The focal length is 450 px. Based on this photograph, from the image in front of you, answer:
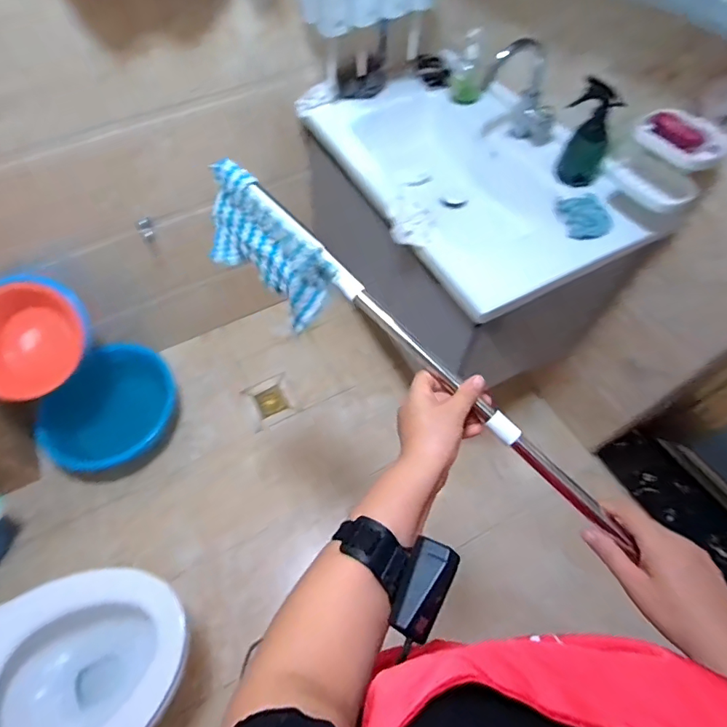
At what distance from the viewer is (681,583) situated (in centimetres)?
41.9

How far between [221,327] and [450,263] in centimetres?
77.5

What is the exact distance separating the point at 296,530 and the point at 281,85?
1158 mm

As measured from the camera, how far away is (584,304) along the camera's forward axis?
1.289 metres

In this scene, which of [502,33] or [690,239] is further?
[502,33]

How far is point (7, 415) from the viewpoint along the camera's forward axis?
1.123 meters

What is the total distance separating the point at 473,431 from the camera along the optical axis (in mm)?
502

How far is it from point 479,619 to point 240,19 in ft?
4.692

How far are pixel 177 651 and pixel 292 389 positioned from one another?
30.29 inches

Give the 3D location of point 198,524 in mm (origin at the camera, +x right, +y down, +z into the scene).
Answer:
(-469, 436, 1255)

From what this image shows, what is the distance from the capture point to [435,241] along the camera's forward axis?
112.2cm

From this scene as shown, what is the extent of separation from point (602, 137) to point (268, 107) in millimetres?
732

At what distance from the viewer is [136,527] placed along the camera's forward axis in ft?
3.955

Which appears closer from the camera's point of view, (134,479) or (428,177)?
(428,177)

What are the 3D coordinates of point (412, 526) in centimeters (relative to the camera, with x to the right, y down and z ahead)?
(3.8, 13.8, 41.2)

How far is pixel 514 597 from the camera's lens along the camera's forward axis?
114.7 cm

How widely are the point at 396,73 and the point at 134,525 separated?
1357 millimetres

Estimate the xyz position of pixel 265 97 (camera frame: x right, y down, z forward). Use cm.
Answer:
(-24.3, -64.6, 100.5)

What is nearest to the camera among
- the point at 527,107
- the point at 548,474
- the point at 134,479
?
the point at 548,474

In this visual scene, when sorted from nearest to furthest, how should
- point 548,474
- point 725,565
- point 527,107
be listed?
point 548,474 < point 527,107 < point 725,565

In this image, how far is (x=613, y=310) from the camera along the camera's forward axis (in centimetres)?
106.6

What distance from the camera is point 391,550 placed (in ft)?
1.262

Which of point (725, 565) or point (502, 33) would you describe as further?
point (725, 565)
